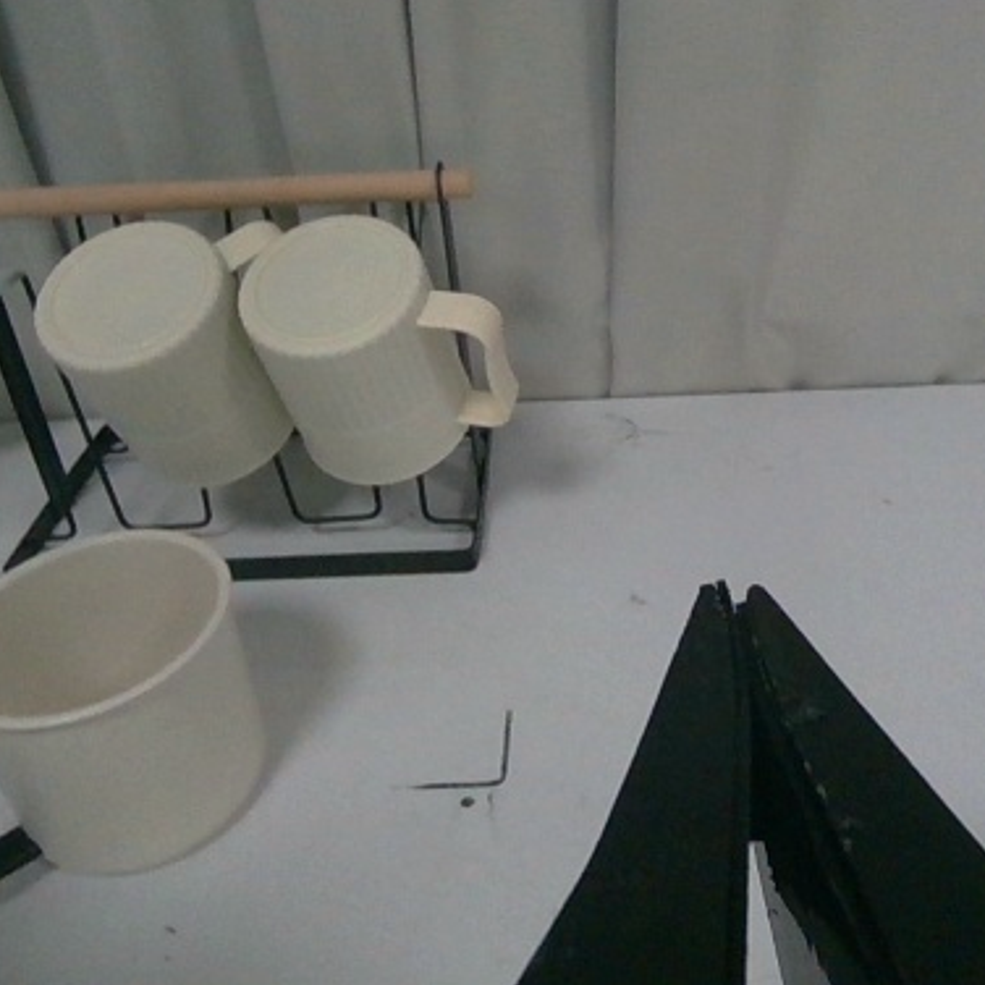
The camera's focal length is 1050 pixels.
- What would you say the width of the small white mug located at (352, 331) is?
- 8.2 cm.
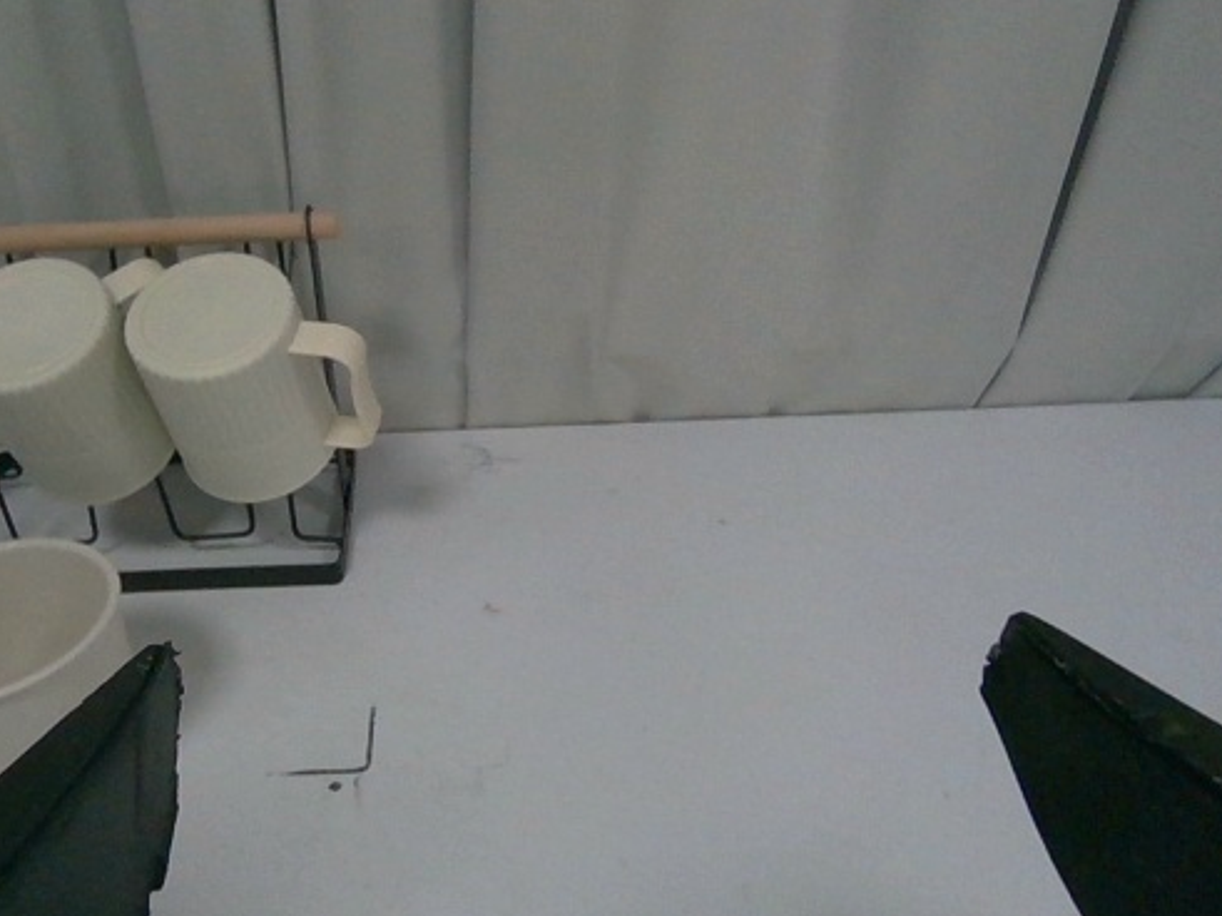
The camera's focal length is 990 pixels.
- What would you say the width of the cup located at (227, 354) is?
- 8.4 cm.
